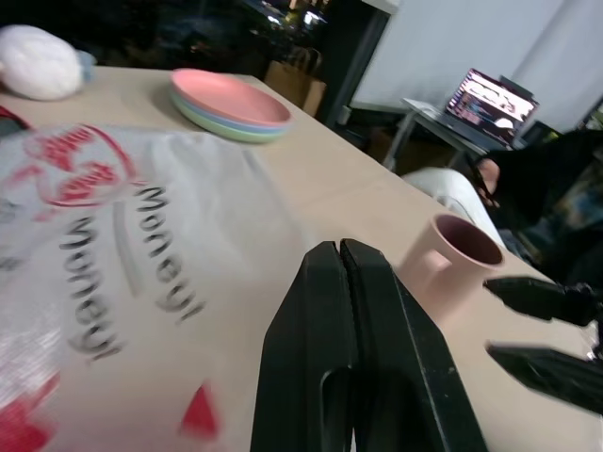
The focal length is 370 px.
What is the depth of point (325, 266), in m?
0.076
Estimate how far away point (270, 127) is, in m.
0.529
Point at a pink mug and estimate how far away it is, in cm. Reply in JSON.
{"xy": [448, 263], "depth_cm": 31.9}
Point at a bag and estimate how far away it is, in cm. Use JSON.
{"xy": [308, 91], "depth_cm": 115.2}
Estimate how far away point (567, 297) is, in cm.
23.5
